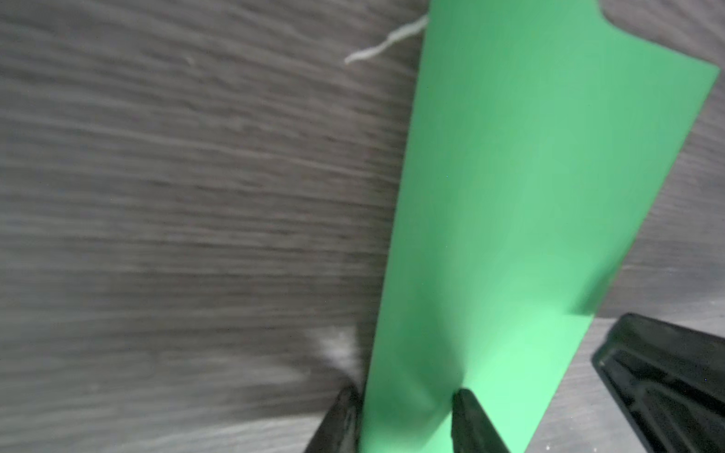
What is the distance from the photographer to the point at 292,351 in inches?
3.28

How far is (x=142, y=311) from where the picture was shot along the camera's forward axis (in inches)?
2.75

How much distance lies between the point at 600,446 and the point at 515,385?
13.2cm

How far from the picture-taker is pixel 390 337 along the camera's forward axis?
0.083 metres

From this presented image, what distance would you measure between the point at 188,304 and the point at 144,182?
0.026m

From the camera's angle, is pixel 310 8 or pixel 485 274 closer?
pixel 310 8

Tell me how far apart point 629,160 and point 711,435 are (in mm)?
77

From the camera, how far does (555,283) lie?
3.48 inches

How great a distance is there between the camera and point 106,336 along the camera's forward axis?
0.071 m

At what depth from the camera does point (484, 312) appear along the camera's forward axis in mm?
84

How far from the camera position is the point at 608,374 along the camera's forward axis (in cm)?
9.3

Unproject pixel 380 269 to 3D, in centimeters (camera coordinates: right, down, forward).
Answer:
(0.5, 1.0, 7.9)

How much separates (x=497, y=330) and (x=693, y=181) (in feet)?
0.272

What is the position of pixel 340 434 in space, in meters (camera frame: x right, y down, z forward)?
(-0.005, 0.046, 0.074)

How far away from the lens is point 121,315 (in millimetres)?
69

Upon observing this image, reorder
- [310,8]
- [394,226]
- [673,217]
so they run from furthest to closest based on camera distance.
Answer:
[673,217], [394,226], [310,8]

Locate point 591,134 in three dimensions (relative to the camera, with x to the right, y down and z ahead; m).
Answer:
(0.057, -0.021, 0.070)

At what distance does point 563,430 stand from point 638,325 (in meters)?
0.094

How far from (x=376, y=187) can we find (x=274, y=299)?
0.112ft

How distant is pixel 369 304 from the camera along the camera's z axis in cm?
8.2

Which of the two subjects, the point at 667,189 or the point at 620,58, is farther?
the point at 667,189

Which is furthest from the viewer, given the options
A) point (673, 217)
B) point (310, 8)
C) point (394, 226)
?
point (673, 217)

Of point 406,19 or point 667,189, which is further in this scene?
point 667,189
